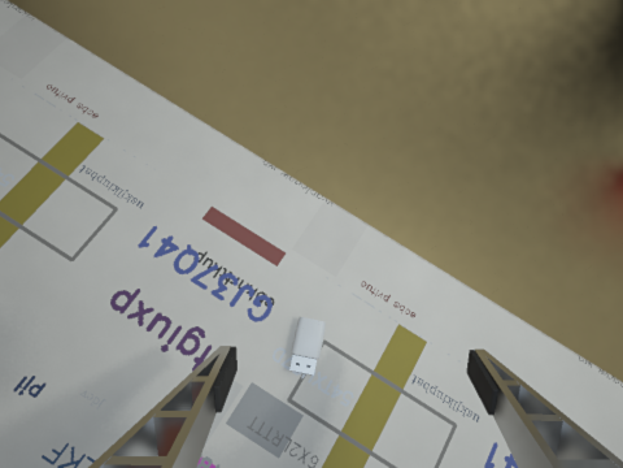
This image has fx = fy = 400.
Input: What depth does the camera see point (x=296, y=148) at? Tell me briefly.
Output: The camera is 115.2 centimeters from point (x=296, y=148).
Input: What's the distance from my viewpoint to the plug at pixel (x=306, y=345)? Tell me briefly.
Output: 23.0 centimeters, roughly.
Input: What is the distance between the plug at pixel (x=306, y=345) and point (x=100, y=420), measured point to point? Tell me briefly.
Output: It's about 11.5 centimeters.
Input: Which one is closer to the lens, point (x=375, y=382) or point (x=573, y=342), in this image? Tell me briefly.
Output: That would be point (x=375, y=382).
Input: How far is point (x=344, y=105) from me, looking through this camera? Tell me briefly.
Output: 120.3 centimeters or so.
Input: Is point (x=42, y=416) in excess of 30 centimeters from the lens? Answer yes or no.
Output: no
